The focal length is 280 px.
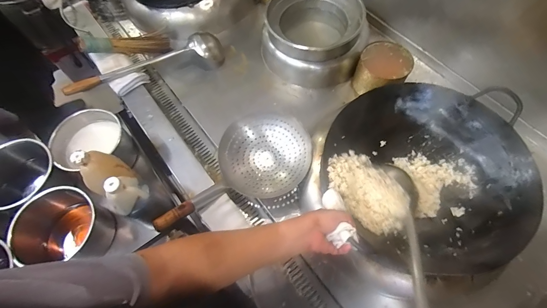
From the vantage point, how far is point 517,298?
67.9 centimetres

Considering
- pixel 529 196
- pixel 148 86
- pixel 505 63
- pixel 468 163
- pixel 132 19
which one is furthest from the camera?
pixel 132 19

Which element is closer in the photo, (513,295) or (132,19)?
(513,295)

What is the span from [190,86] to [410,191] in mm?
756

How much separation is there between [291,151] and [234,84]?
0.342 metres

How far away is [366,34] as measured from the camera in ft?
3.141

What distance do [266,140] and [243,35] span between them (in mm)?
502

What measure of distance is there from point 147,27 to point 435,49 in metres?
1.085

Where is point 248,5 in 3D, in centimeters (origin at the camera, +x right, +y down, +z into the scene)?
(-10.0, -59.7, 113.0)

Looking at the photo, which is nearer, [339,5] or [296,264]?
[296,264]

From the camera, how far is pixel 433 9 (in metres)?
0.897

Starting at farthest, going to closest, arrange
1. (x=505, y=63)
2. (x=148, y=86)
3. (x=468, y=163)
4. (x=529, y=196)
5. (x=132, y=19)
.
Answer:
(x=132, y=19), (x=148, y=86), (x=505, y=63), (x=468, y=163), (x=529, y=196)

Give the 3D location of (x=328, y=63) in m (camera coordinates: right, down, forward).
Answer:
(0.177, -0.291, 0.908)

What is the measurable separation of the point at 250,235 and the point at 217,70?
70.9 cm

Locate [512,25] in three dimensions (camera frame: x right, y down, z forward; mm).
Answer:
(628, -338, 740)

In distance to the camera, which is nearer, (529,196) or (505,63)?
(529,196)

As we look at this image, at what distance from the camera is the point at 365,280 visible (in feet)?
2.263

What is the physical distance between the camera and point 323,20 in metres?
0.999

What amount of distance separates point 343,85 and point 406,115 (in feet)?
0.916

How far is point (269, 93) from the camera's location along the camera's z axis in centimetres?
96.0

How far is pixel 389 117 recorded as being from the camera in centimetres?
73.9

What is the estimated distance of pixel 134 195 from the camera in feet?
1.851

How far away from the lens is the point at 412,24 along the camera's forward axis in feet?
3.157
